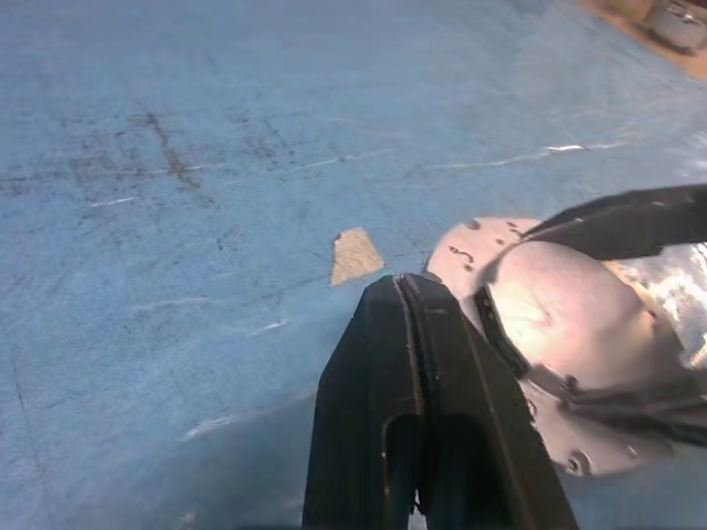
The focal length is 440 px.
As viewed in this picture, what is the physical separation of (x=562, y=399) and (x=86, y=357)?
0.14 metres

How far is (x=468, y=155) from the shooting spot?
0.27m

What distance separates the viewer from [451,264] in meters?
0.15

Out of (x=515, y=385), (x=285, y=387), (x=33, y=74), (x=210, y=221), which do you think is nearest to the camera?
(x=515, y=385)

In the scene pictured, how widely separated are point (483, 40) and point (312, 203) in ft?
1.05

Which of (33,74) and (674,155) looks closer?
(33,74)

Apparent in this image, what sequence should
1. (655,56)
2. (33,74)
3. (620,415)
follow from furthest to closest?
(655,56), (33,74), (620,415)

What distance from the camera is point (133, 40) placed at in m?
0.24

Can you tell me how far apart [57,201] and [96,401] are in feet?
0.28

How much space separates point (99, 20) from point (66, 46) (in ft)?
0.12

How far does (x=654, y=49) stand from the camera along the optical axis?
590 mm

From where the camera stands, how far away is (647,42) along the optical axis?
604 mm

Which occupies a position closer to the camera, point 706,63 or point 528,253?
point 528,253

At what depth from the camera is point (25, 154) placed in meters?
0.17

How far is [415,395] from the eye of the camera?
0.06m

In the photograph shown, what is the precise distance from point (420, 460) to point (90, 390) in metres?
0.10

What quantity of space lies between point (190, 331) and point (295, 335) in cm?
3.5

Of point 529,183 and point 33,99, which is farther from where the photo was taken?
point 529,183

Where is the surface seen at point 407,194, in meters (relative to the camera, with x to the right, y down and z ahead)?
(0.028, -0.037, 0.224)

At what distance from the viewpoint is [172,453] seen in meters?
0.12

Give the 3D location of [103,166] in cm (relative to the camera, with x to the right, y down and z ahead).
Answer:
(-10.4, -4.2, 18.0)

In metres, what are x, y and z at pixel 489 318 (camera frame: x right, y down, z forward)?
(0.041, 0.016, 0.131)

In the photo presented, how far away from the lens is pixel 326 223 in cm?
19.4
